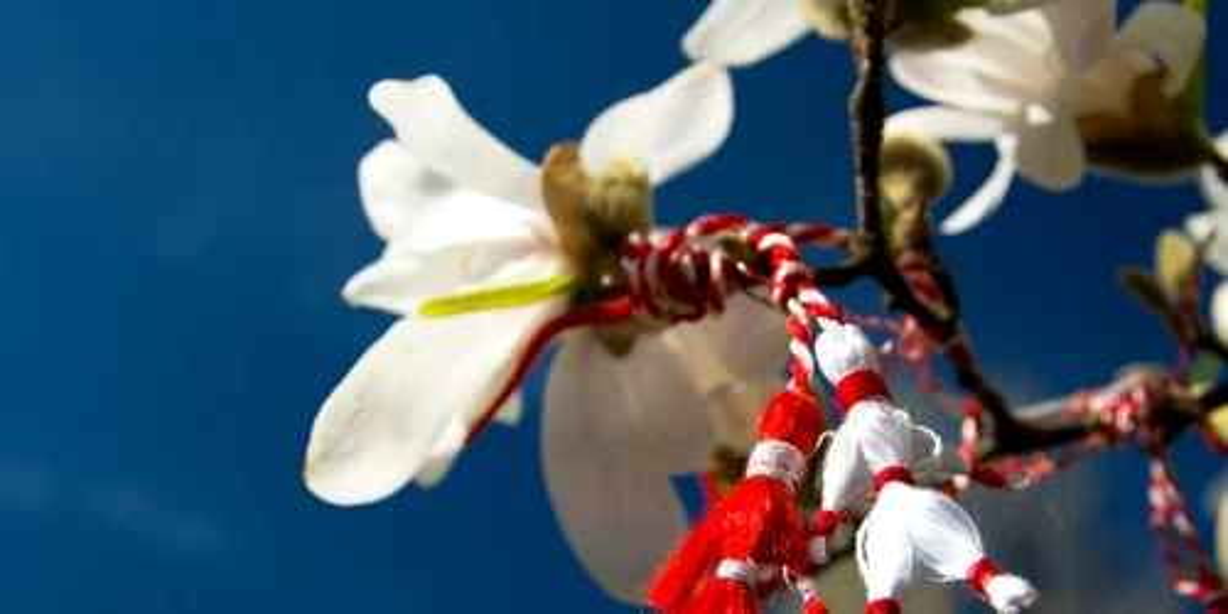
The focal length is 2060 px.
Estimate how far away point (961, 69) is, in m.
0.333
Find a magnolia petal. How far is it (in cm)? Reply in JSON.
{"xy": [411, 399], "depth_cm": 29.8}
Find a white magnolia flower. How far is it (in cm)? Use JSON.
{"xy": [512, 305], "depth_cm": 30.9}
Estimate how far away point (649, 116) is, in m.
0.314
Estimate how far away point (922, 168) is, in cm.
33.3
